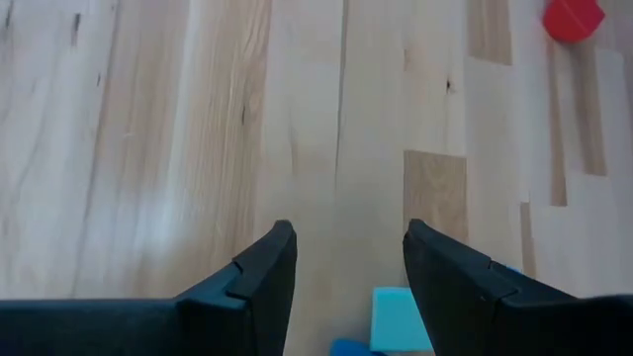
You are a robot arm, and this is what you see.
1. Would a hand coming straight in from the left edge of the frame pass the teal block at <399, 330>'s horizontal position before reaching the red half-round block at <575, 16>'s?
yes
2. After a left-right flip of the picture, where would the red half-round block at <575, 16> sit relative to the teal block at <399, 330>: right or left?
left
